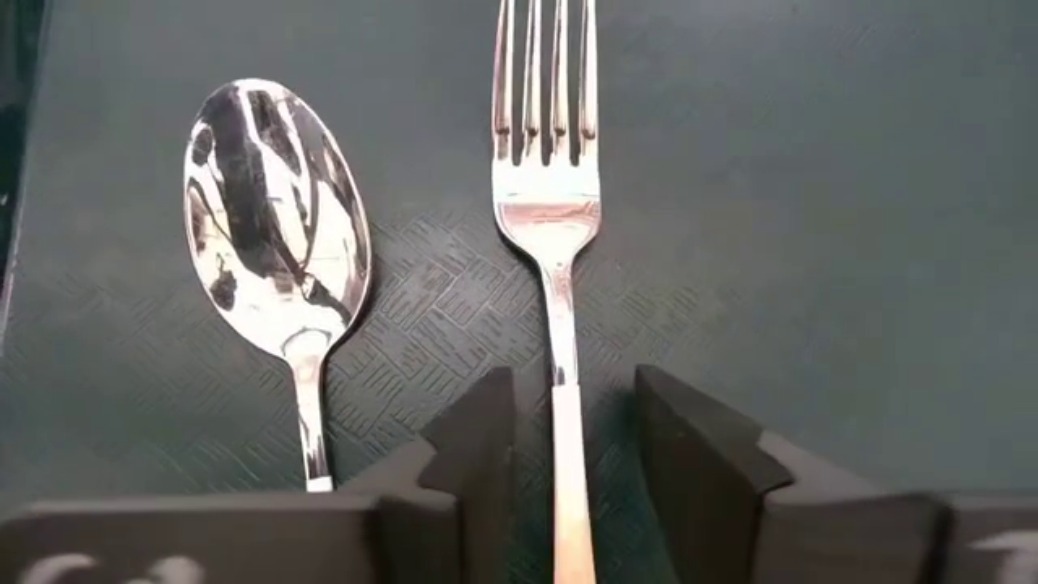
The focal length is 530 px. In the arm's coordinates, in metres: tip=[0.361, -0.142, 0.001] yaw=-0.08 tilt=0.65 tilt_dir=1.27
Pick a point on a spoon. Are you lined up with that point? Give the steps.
Spoon: at (279, 240)
Where the gripper would land if lowered straight down: (567, 392)
Error right in the image ≈ -0.062 m
Error up in the image ≈ 0.030 m
Image right, in the arm's axes = (cos(yaw), sin(yaw)) = (cos(-0.08), sin(-0.08)) = (0.997, -0.080)
Image up, in the arm's axes = (-sin(yaw), cos(yaw)) = (0.080, 0.997)
Move = error right × image right + error up × image up = -0.062 × (0.997, -0.080) + 0.030 × (0.080, 0.997) = (-0.059, 0.035) m
Goal = tip + move = (0.361, -0.142) + (-0.059, 0.035) = (0.302, -0.107) m
Distance to move = √((-0.059)² + 0.035²) = 0.069 m
Lined up (within 0.02 m)? 0.069 ≥ 0.02, so no
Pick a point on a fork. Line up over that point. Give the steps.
Fork: at (545, 187)
Where the gripper would land if lowered straight down: (567, 392)
Error right in the image ≈ -0.004 m
Error up in the image ≈ 0.049 m
Image right, in the arm's axes = (cos(yaw), sin(yaw)) = (cos(-0.08), sin(-0.08)) = (0.997, -0.080)
Image up, in the arm's axes = (-sin(yaw), cos(yaw)) = (0.080, 0.997)
Move = error right × image right + error up × image up = -0.004 × (0.997, -0.080) + 0.049 × (0.080, 0.997) = (0.000, 0.049) m
Goal = tip + move = (0.361, -0.142) + (0.000, 0.049) = (0.361, -0.093) m
Distance to move = √(0.000² + 0.049²) = 0.049 m
Lined up before moving (within 0.02 m)? 0.049 ≥ 0.02, so no
